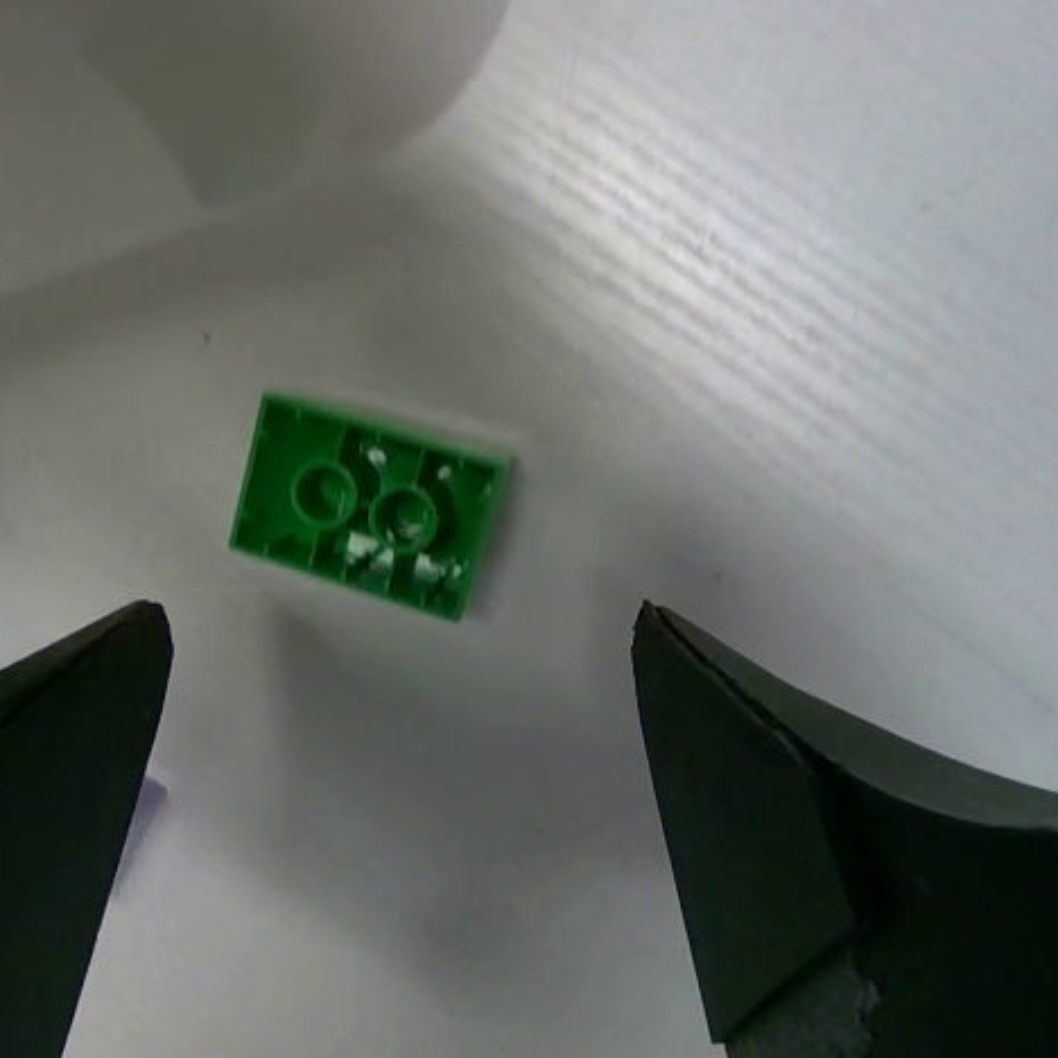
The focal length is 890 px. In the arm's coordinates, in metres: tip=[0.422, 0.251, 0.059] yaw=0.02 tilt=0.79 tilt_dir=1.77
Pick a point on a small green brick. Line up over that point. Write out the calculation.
Small green brick: at (369, 505)
Where the gripper would land: (422, 604)
Error right in the image ≈ -0.011 m
Error up in the image ≈ 0.018 m
Image right, in the arm's axes = (cos(yaw), sin(yaw)) = (cos(0.02), sin(0.02)) = (1.000, 0.020)
Image up, in the arm's axes = (-sin(yaw), cos(yaw)) = (-0.020, 1.000)
Move = error right × image right + error up × image up = -0.011 × (1.000, 0.020) + 0.018 × (-0.020, 1.000) = (-0.011, 0.018) m
New position = tip + move = (0.422, 0.251) + (-0.011, 0.018) = (0.411, 0.269) m
Distance to move = √((-0.011)² + 0.018²) = 0.021 m
Lined up before the move (within 0.02 m)? 0.021 ≥ 0.02, so no
